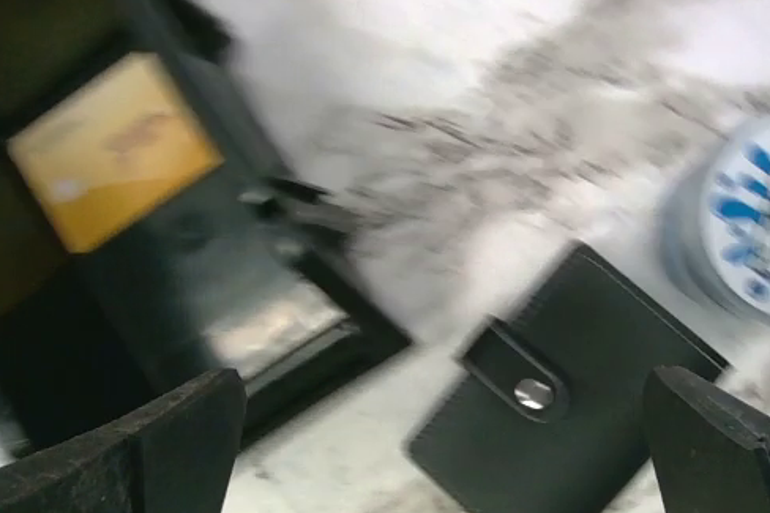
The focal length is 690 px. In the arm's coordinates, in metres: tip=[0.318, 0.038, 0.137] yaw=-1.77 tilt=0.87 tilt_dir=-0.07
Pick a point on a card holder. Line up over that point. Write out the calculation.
Card holder: pixel (527, 444)
Spot straight below the gripper: (496, 344)
Gap right in the picture ≈ 0.011 m
Gap up in the picture ≈ -0.036 m
Picture right, in the arm's axes = (cos(yaw), sin(yaw)) = (cos(-1.77), sin(-1.77)) = (-0.198, -0.980)
Picture up, in the arm's axes = (-sin(yaw), cos(yaw)) = (0.980, -0.198)
Move = gap right × picture right + gap up × picture up = 0.011 × (-0.198, -0.980) + (-0.036) × (0.980, -0.198) = (-0.037, -0.004) m
Target = tip + move = (0.318, 0.038) + (-0.037, -0.004) = (0.281, 0.034) m
Length of the move = √((-0.037)² + (-0.004)²) = 0.037 m
Lined up already (within 0.02 m)? 0.037 ≥ 0.02, so no
